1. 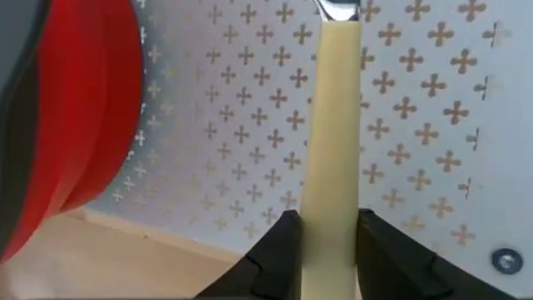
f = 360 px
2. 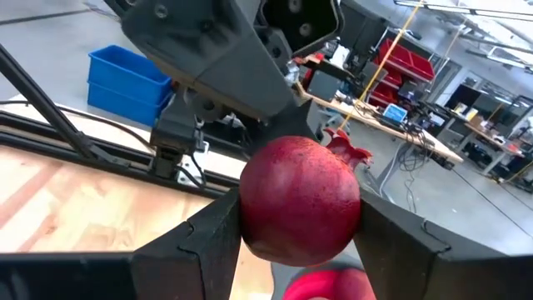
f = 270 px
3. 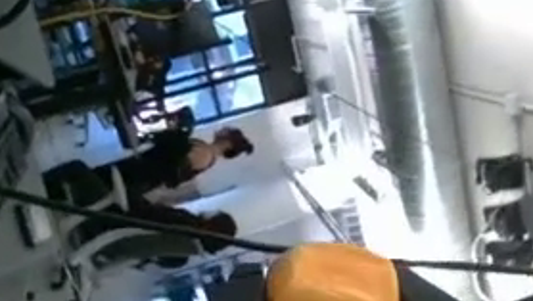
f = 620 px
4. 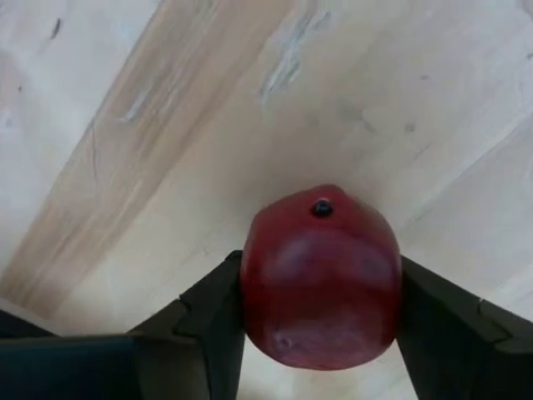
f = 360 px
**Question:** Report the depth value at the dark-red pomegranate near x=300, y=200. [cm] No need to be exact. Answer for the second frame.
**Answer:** Depth: 8 cm.

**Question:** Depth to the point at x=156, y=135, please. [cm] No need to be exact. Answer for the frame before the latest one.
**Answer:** About 364 cm from the camera.

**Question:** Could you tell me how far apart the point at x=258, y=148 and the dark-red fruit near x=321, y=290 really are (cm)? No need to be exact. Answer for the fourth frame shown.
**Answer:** 4 cm or so.

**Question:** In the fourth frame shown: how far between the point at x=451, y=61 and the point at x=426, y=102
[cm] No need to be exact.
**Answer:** Straight line: 1 cm.

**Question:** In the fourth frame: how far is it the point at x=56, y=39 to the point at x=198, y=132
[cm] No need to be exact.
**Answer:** That's roughly 4 cm.

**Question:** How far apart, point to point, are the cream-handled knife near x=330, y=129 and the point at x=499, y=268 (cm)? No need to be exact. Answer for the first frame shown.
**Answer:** About 7 cm.

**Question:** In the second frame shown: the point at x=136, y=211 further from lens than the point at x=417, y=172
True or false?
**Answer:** False

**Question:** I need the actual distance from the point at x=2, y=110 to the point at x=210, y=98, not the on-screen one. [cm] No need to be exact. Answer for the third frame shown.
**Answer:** Somewhere around 374 cm.

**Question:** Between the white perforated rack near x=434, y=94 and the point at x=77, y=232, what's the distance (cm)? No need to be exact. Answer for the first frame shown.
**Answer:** Best guess: 44 cm.

